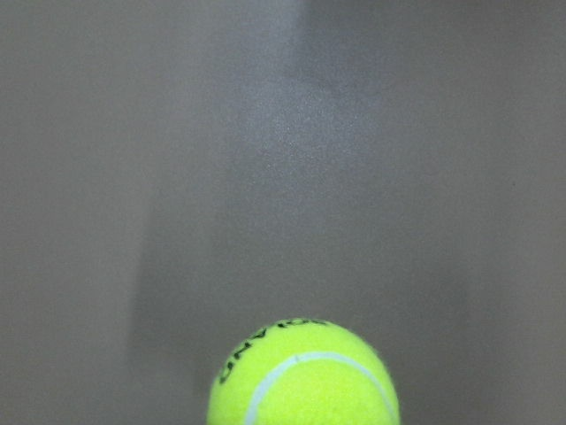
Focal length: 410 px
**Question:** What is the distance between the camera and pixel (443,166) (centimetres)? A rough figure will do.
**Answer:** 22 cm

**Question:** what is distance of pixel (290,278) to the camera
In centimetres, please. A rough figure will do.
**Answer:** 20 cm

**Question:** Estimate the camera's range to pixel (390,221). In centimetres, please. A rough figure will do.
**Answer:** 21 cm

